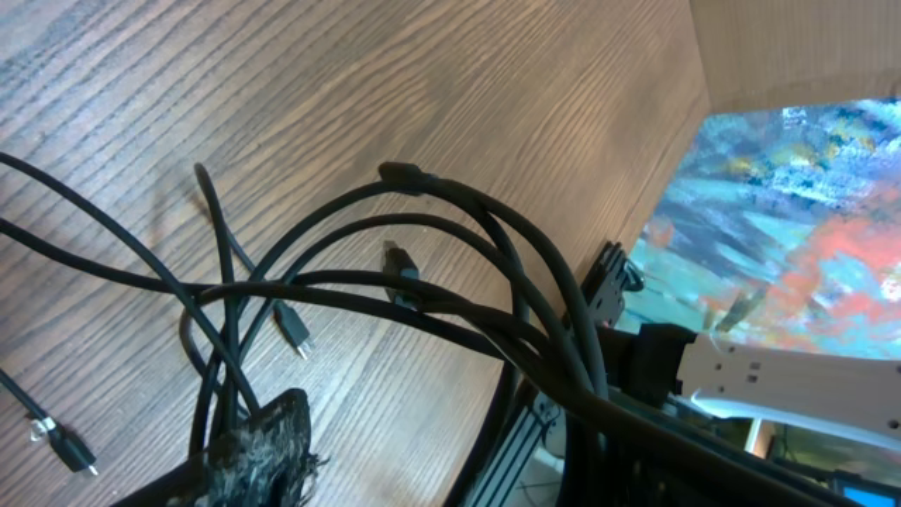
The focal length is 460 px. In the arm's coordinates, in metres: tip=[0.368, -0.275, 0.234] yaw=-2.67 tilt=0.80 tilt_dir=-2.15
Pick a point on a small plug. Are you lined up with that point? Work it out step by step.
Small plug: pixel (296, 331)
Going straight down, the gripper lands at: (180, 280)
Offset right in the image ≈ 0.069 m
Offset up in the image ≈ -0.042 m
Image right, in the arm's axes = (cos(yaw), sin(yaw)) = (cos(-2.67), sin(-2.67)) = (-0.891, -0.454)
Image up, in the arm's axes = (-sin(yaw), cos(yaw)) = (0.454, -0.891)
Move = offset right × image right + offset up × image up = 0.069 × (-0.891, -0.454) + (-0.042) × (0.454, -0.891) = (-0.081, 0.006) m
New position = tip + move = (0.368, -0.275) + (-0.081, 0.006) = (0.287, -0.269) m
Distance to move = √((-0.081)² + 0.006²) = 0.081 m
Lined up (within 0.02 m)? 0.081 ≥ 0.02, so no
